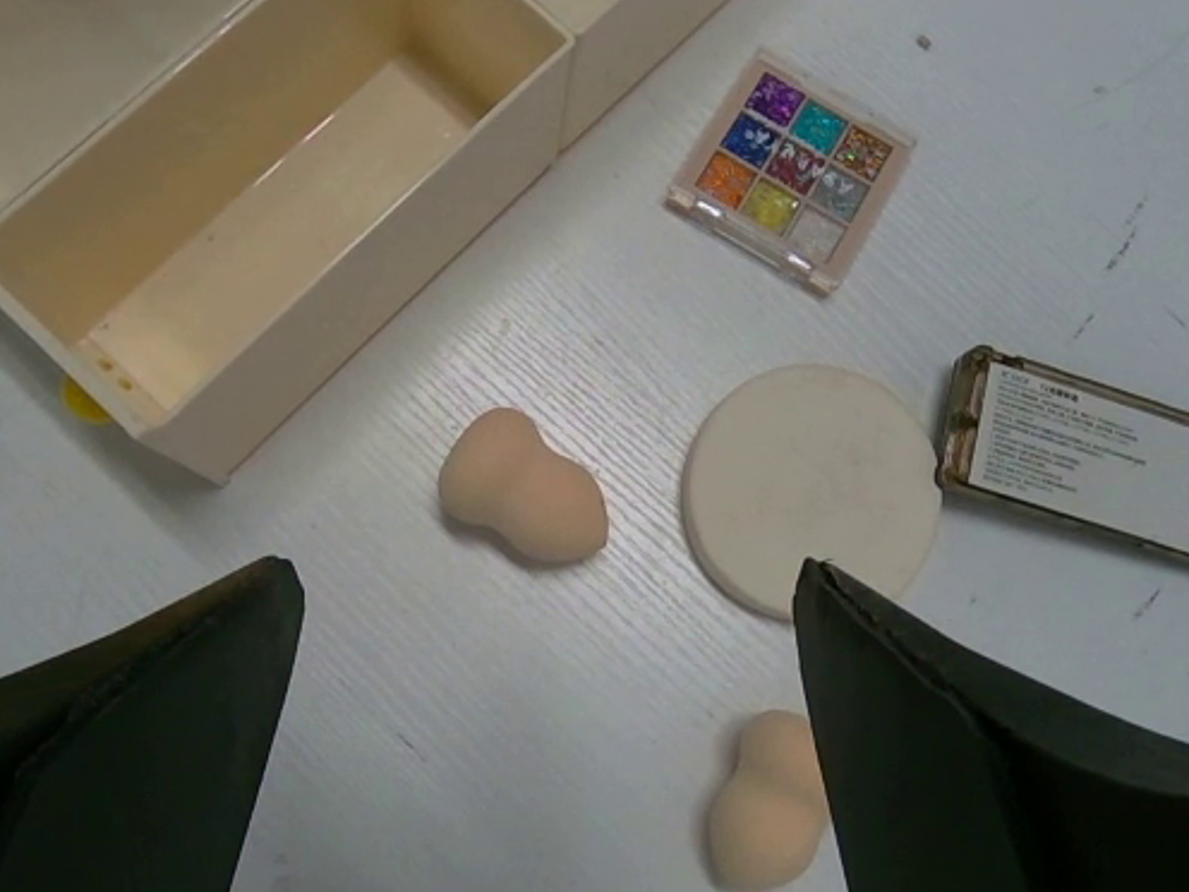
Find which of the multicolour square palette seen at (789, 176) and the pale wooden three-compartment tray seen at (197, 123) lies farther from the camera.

the multicolour square palette

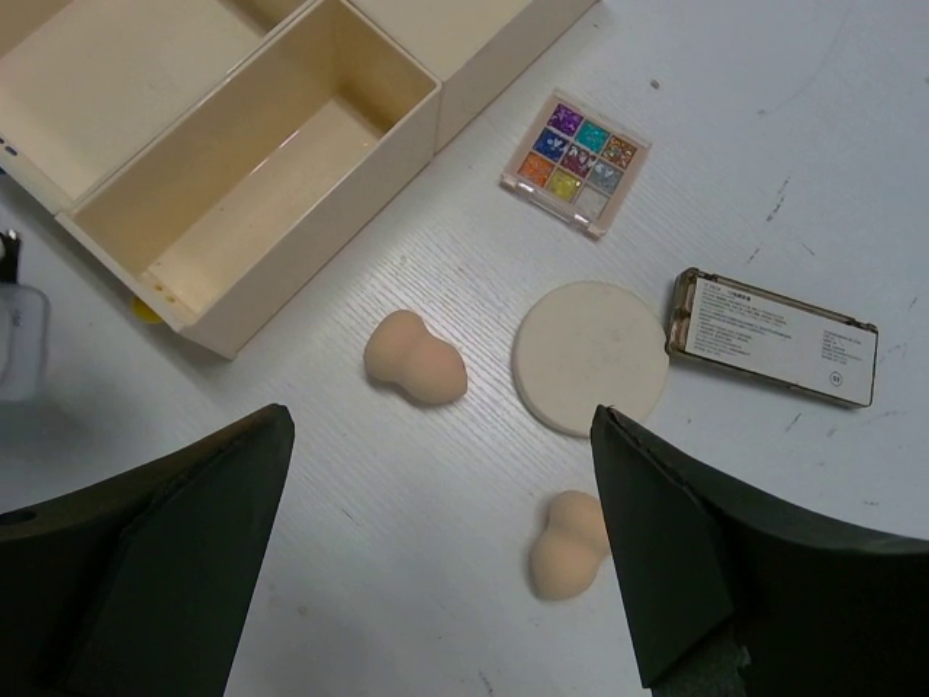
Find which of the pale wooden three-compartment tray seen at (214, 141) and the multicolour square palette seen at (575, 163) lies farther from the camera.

the multicolour square palette

